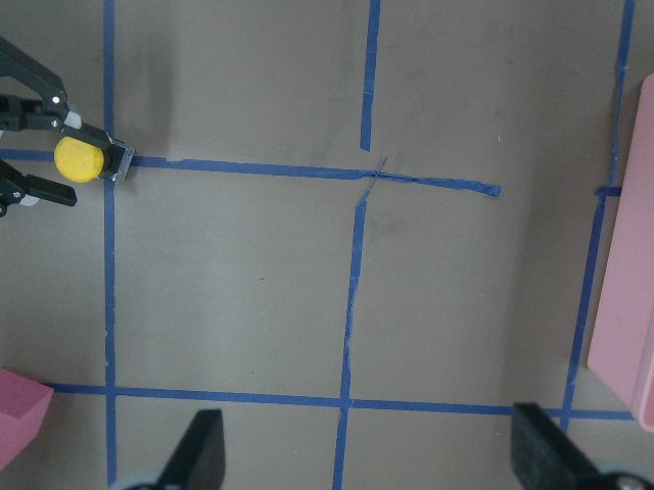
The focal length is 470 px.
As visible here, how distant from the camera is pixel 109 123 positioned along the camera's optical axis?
0.445m

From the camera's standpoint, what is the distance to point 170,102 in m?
0.443

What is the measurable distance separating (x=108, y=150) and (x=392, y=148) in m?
0.253

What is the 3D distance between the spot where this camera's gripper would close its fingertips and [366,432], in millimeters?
372

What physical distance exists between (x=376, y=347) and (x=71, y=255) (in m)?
0.318

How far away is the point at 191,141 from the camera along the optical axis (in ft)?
1.473

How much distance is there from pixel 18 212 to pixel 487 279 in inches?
18.33

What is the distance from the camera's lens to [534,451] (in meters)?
0.128

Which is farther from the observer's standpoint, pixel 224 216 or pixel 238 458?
pixel 238 458

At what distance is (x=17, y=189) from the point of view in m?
0.358

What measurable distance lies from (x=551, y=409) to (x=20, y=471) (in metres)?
0.572

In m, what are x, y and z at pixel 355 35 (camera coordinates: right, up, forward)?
(0.024, 0.194, 0.434)

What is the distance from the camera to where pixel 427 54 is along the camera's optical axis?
0.438 meters

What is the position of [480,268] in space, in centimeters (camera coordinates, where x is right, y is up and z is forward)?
(15.2, -2.3, 47.5)

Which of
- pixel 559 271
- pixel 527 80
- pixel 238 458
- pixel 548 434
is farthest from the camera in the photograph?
pixel 238 458

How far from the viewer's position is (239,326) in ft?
1.579

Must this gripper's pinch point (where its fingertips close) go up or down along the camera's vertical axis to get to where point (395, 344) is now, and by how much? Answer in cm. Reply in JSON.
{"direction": "down", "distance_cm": 4.3}

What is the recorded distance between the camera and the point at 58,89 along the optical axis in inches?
13.12

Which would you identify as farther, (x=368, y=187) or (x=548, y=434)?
(x=368, y=187)

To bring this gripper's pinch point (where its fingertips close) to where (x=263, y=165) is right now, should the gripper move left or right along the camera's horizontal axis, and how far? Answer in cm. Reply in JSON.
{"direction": "left", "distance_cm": 7.5}

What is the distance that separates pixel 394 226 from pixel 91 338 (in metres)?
0.327

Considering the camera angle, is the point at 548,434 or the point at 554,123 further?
the point at 554,123

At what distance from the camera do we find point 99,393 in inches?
19.37

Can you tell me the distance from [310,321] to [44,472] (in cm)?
33.3

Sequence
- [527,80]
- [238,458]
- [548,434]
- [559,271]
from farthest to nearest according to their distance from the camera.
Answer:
1. [238,458]
2. [559,271]
3. [527,80]
4. [548,434]

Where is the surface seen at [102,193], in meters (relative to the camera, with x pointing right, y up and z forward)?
(-0.217, 0.051, 0.456)

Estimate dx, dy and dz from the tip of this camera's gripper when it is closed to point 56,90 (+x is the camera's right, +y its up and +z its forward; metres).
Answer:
(-0.204, 0.168, 0.172)
